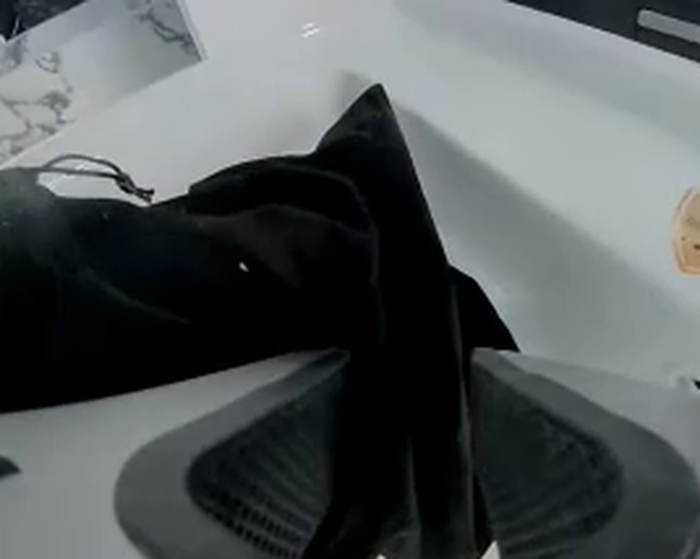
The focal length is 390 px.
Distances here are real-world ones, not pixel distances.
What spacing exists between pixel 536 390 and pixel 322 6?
0.339 metres

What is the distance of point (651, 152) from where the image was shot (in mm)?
149

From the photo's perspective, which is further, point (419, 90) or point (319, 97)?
point (319, 97)

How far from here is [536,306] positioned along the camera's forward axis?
0.638ft

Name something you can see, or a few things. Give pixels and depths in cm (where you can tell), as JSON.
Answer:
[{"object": "white worktop", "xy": [609, 150], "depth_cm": 15.9}, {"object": "black bag", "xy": [220, 254]}]

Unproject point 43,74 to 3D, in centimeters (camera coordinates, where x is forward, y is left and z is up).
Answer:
(44.8, 45.3, 25.5)

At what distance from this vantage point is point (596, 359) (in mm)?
174

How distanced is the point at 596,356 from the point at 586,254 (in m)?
0.056

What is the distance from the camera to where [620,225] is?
142mm

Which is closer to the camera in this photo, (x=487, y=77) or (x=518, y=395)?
(x=518, y=395)

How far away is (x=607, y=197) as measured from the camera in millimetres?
150

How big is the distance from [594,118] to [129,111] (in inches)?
12.52

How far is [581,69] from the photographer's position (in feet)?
0.580

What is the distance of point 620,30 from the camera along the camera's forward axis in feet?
1.021

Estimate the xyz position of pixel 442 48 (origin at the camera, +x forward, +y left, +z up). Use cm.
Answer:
(23.9, -6.4, 16.1)

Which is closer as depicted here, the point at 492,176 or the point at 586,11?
the point at 492,176

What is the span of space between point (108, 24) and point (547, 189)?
606 mm

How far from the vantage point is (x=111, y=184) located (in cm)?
25.2
